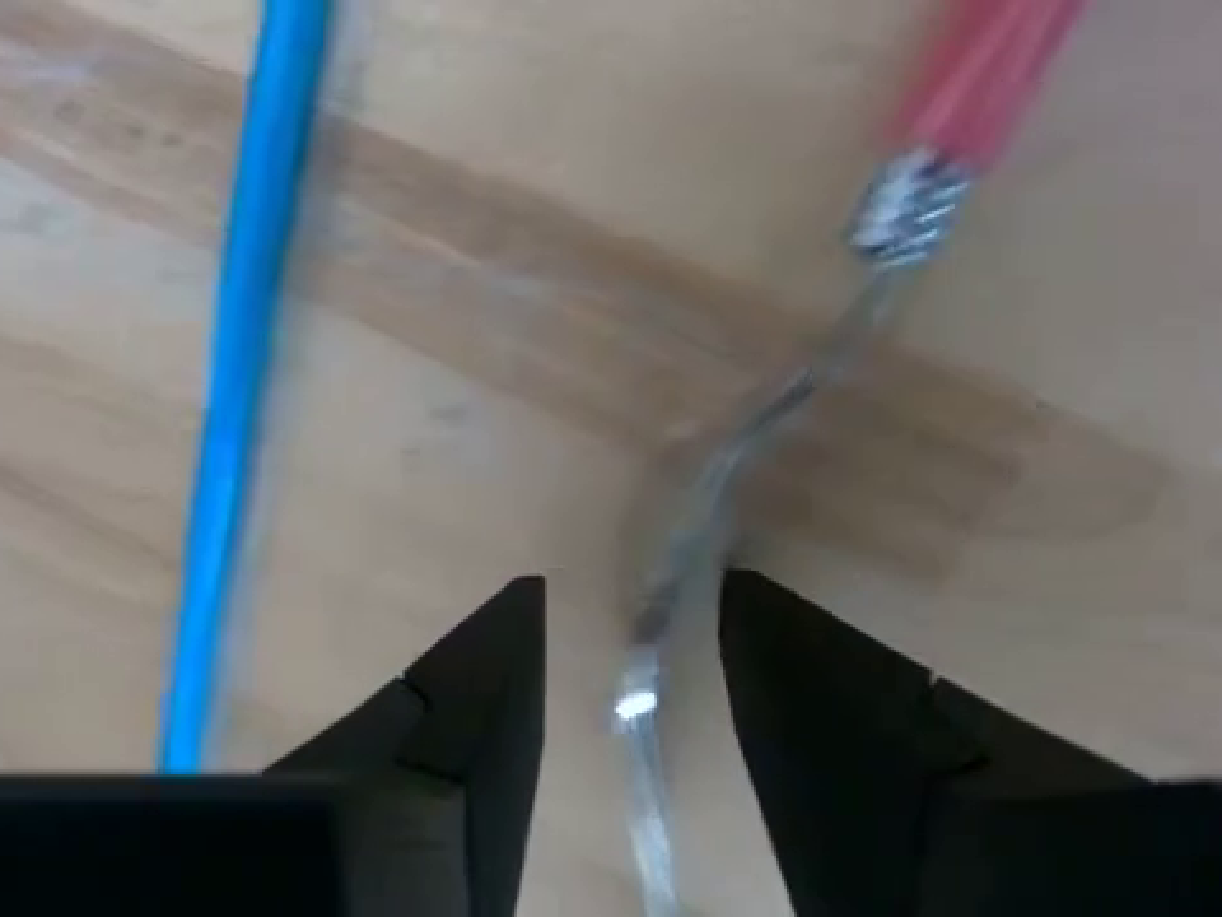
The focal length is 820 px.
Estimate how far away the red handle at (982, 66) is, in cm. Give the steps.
Real size ≈ 1.1 cm
Edge pixels: (936, 46), (1036, 90)
Size in pixels = √((1036 - 936)² + (90 - 46)²) = 109 px
Distance = focal length · real size / size in pixels = 820 · 1.1 / 109 = 8.3 cm
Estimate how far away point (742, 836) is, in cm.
12.6
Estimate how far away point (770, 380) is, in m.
0.098
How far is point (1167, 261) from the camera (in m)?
0.083
